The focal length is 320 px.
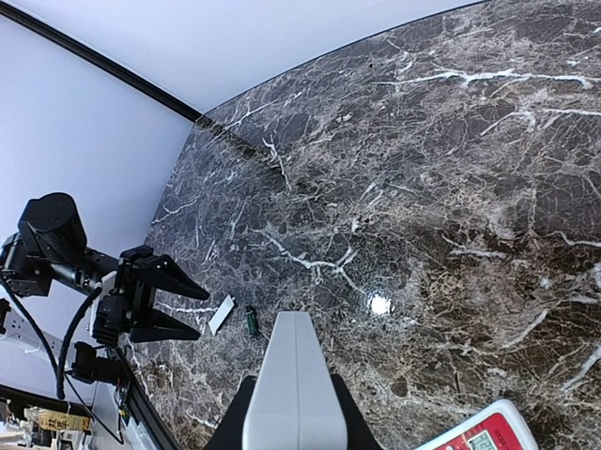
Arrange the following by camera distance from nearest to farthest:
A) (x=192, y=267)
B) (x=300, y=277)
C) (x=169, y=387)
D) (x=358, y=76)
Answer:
(x=300, y=277) < (x=358, y=76) < (x=169, y=387) < (x=192, y=267)

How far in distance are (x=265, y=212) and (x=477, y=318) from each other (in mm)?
323

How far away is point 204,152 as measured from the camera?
757 mm

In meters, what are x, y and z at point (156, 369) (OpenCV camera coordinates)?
(-0.258, 0.276, 0.535)

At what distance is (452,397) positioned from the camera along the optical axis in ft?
0.646

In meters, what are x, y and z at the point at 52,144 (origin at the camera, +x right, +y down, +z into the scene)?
(-0.663, -0.224, 0.702)

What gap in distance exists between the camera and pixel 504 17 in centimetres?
27.1

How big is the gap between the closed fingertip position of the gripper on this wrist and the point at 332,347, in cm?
21.5

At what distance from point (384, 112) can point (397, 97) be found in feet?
0.084

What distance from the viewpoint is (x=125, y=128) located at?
843mm

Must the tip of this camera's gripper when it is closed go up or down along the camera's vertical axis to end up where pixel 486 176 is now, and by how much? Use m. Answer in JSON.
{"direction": "up", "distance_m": 0.095}

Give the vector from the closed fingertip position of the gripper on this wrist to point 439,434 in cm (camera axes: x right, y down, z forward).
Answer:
(11.1, 10.5, 9.6)

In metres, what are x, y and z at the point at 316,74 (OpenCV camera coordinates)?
(0.044, -0.263, 0.518)

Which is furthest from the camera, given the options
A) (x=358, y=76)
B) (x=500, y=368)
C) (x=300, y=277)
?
(x=358, y=76)

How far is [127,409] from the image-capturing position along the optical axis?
22.44 inches

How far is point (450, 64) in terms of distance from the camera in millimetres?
313

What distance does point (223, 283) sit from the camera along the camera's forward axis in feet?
1.553

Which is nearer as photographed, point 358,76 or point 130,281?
point 130,281

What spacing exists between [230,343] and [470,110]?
402 mm

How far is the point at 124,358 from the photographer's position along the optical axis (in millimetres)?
676

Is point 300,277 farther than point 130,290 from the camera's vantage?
Yes

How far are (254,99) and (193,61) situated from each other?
0.703 ft

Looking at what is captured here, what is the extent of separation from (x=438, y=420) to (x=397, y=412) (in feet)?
0.118

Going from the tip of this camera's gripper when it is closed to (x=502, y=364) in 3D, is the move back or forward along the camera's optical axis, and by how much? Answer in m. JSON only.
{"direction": "forward", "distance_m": 0.087}

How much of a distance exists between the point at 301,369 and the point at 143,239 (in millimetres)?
915

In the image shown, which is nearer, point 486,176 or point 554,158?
point 554,158

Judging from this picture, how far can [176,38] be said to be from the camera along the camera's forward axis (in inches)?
24.83
